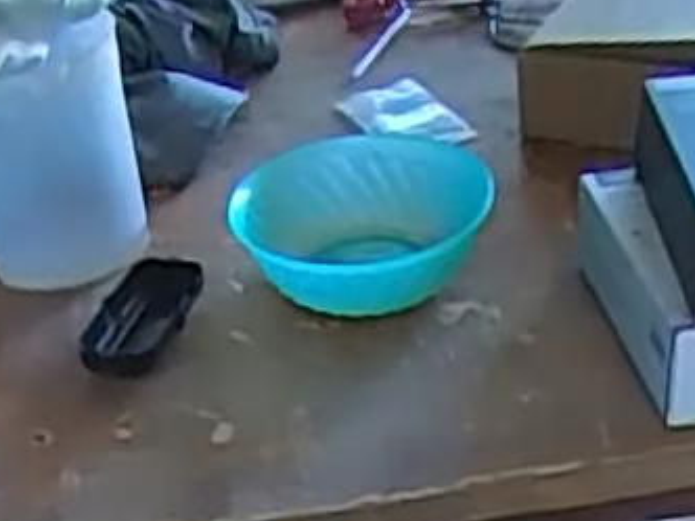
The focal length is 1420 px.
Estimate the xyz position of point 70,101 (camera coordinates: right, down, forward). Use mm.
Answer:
(-190, -109, 969)

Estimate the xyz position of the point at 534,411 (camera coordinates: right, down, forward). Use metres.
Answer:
(0.109, 0.088, 0.827)

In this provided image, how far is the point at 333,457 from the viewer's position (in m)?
0.798

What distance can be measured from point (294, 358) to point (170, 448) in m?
0.108

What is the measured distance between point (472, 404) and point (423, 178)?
23.8cm

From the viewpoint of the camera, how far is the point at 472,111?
3.909ft

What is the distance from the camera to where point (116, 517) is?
77.2cm

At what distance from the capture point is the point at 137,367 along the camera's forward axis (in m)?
0.903

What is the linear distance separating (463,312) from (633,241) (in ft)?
0.377

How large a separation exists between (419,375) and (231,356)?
0.426ft

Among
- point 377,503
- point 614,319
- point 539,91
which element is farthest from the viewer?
point 539,91

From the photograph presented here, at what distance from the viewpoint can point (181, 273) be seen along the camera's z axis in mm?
963

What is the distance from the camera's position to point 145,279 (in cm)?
97.6

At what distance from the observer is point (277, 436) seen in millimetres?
824

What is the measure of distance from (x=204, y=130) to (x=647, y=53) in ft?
1.166

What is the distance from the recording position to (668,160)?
866mm

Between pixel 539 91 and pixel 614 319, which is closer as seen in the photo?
pixel 614 319

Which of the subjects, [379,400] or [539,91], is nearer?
[379,400]

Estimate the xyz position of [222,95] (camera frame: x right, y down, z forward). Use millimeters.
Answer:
(-102, -135, 1166)

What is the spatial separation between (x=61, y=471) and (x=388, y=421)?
0.638ft

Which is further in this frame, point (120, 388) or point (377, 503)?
point (120, 388)

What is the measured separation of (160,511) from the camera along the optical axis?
773 mm

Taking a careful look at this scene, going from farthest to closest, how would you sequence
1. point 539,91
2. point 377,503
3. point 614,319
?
point 539,91 > point 614,319 > point 377,503
